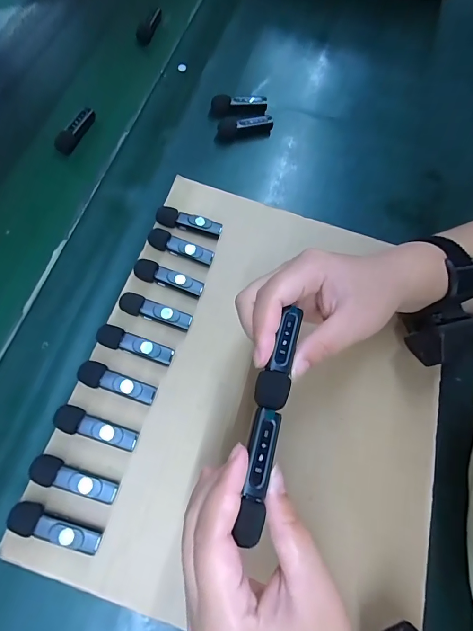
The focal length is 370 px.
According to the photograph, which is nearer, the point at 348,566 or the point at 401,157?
the point at 348,566

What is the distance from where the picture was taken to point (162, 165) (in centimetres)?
39.1

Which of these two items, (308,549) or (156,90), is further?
(156,90)

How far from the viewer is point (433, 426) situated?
1.144ft

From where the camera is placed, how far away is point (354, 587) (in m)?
0.324

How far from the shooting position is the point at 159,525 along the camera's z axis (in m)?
0.287

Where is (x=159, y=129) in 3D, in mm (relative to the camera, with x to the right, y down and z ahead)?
(-91, -220, 411)

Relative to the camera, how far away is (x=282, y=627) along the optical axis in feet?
0.577

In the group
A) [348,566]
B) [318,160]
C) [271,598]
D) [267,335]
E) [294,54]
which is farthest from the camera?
[294,54]

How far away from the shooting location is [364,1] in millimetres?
537

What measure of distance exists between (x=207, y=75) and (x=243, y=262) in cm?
28.5

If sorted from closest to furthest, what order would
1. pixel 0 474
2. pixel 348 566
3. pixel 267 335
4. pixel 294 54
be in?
1. pixel 267 335
2. pixel 0 474
3. pixel 348 566
4. pixel 294 54

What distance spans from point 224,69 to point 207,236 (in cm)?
26.4

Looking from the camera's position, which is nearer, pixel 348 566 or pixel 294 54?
pixel 348 566

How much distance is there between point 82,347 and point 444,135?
493 millimetres

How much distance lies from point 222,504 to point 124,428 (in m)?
0.131

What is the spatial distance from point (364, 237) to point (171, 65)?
327mm

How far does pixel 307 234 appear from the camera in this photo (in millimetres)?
379

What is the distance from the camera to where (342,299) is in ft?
0.785

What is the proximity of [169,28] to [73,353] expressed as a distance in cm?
44.9

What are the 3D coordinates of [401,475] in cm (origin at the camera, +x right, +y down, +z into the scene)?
(14.6, 13.9, 35.1)

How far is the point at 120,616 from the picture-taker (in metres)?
0.270

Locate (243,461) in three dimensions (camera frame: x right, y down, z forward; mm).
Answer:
(3, 76, 204)
